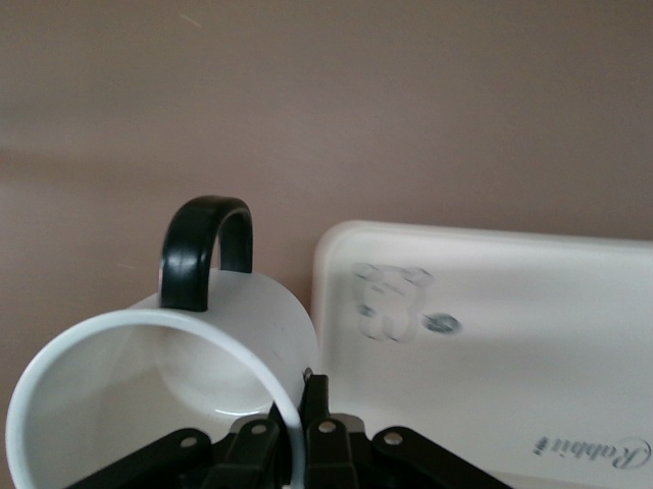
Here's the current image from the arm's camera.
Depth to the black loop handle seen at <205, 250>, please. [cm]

That's 13.8 centimetres.

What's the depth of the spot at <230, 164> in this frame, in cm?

Roughly 33.7 centimetres from the viewpoint.

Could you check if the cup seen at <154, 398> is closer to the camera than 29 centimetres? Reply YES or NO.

YES.

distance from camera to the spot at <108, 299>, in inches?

14.4 inches from the camera.

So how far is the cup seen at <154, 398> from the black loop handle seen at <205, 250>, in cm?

About 10.2 centimetres, straight-line.

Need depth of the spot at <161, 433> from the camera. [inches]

Depth: 7.5 inches.

